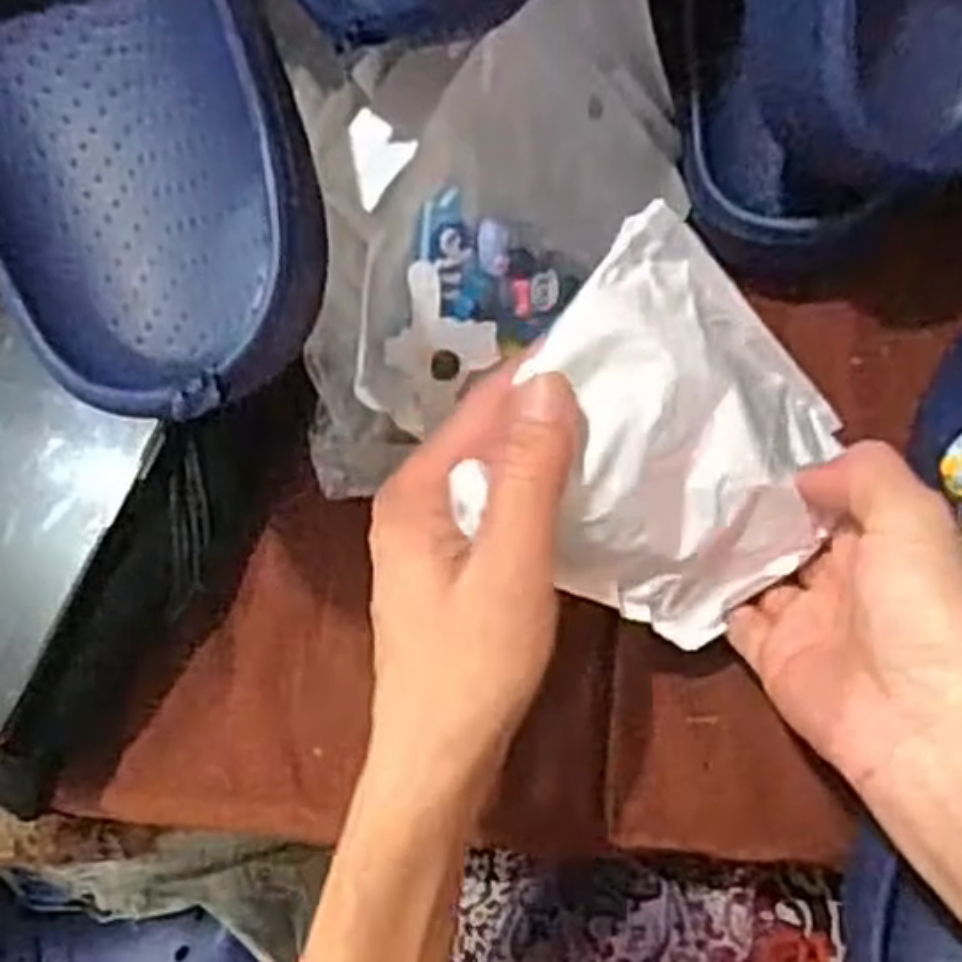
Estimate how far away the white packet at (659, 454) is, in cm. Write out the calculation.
Opposite edges: (579, 289), (798, 571)
Real size: about 11.0 cm
Apparent size = sqrt((798 - 579)^2 + (571 - 289)^2) = 357 px
Focal length: about 1220 px
Depth = focal length * real size / apparent size = 1220 * 11.0 / 357 = 37.6 cm
